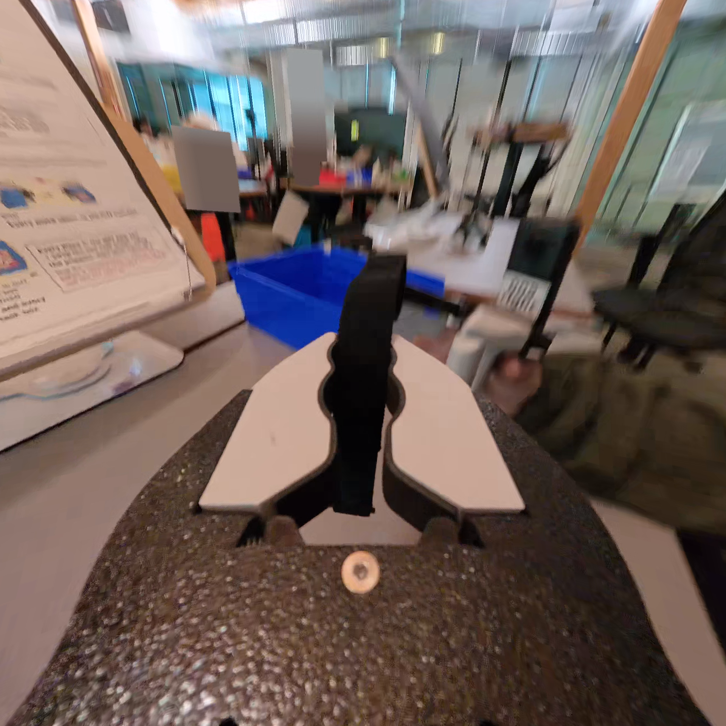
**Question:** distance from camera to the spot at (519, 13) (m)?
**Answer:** 4.353 m

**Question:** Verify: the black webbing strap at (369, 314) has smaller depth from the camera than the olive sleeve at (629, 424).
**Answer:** yes

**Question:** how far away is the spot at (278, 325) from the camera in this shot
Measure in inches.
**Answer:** 18.6 in

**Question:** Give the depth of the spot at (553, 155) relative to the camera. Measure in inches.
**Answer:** 101.5 in

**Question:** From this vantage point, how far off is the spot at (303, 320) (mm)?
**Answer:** 417 mm

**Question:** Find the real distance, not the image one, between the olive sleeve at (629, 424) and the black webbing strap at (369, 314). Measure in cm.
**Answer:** 29.0 cm

